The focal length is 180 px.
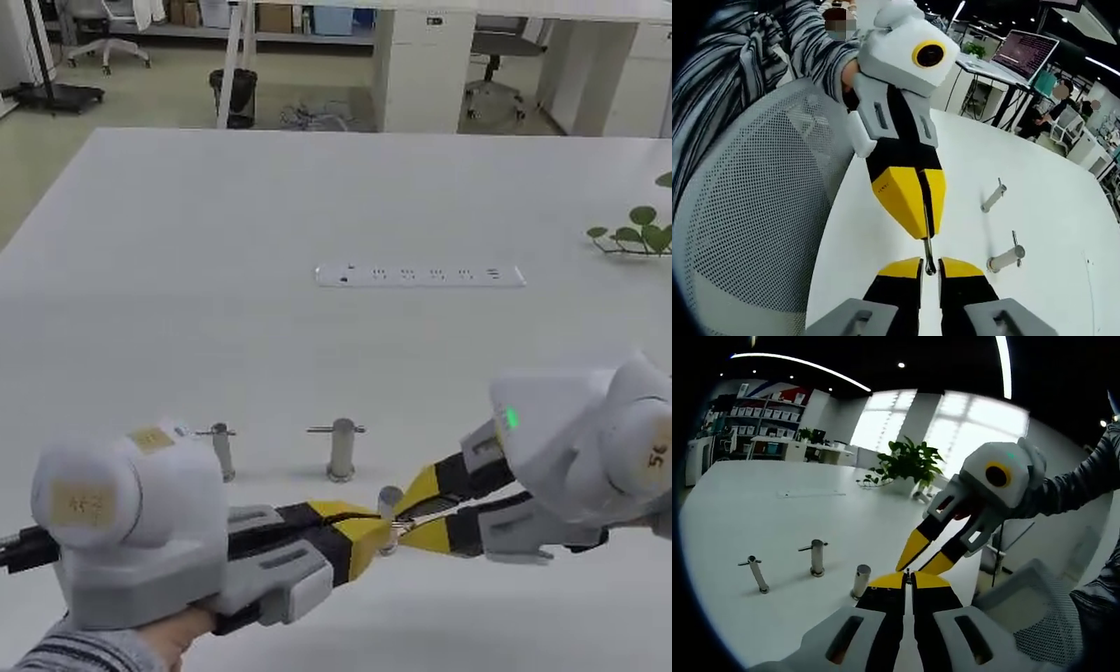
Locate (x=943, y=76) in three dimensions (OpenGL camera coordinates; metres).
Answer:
(0.041, 0.086, -0.142)

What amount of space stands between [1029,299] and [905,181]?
0.922 ft

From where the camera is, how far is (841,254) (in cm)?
19.8

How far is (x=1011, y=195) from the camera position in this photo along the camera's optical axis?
0.304 meters

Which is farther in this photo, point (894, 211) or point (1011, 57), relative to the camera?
point (1011, 57)

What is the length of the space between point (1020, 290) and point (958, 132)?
39.4 cm

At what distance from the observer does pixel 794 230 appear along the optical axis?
197 mm

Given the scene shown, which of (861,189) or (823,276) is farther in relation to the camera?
(861,189)

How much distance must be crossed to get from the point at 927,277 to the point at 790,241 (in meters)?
0.186

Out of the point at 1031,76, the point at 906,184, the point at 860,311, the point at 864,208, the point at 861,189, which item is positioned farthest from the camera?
the point at 1031,76

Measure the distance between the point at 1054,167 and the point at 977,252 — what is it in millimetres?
501

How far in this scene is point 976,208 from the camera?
0.273 meters

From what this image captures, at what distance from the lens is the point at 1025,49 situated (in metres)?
0.420

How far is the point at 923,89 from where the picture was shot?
0.155 m

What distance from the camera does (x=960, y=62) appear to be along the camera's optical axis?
0.474 m

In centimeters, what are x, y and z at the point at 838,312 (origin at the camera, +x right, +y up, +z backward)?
(-2.4, -5.1, -4.5)

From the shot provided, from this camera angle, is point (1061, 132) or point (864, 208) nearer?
point (864, 208)

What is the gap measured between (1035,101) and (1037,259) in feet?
7.300

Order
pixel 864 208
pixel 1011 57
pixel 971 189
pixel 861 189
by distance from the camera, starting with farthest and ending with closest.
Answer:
pixel 1011 57 > pixel 971 189 > pixel 861 189 > pixel 864 208

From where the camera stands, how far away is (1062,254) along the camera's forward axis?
202mm

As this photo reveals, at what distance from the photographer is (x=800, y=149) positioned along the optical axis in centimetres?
22.1

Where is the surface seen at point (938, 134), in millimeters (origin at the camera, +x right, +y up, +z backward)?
(102, 84, -416)
